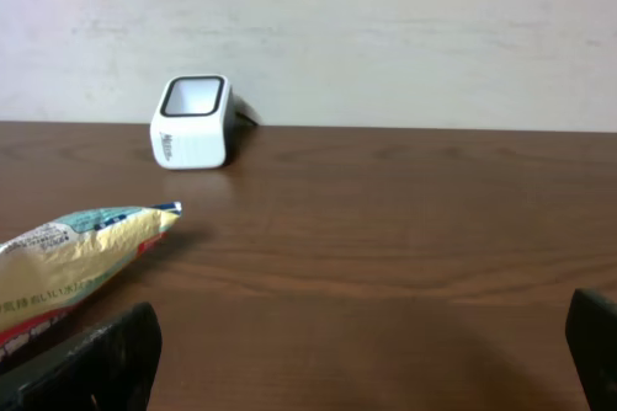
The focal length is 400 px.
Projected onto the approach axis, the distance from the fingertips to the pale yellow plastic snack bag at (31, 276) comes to 5 inches.
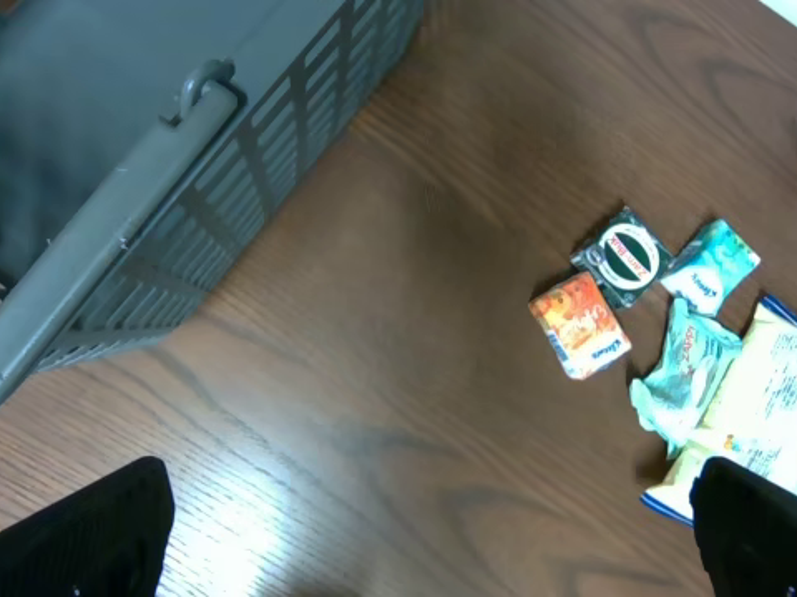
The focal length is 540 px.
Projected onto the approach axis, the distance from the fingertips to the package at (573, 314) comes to 12 inches.
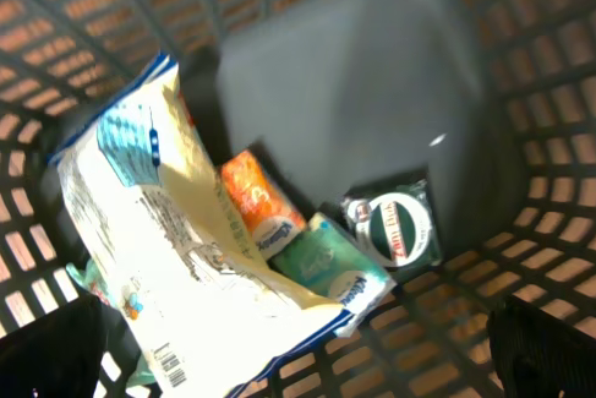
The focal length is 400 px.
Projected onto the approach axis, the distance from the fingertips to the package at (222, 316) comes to 4 inches.
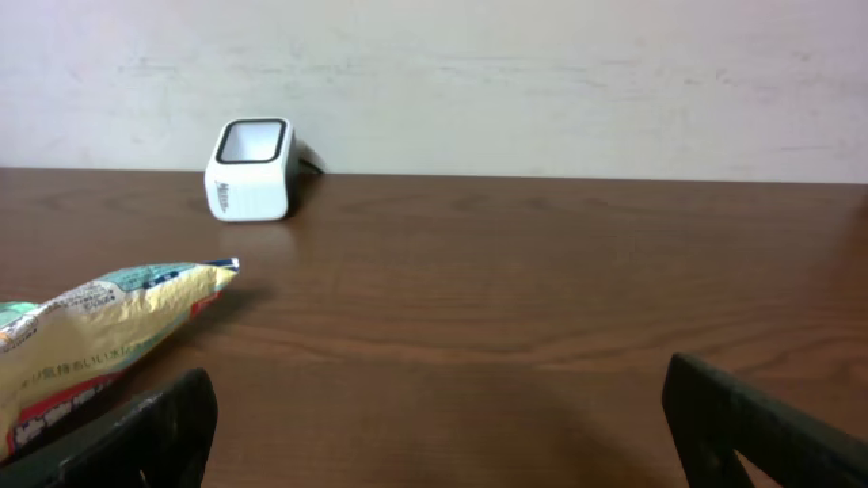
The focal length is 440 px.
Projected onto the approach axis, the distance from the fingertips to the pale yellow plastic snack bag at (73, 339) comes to 5 inches.
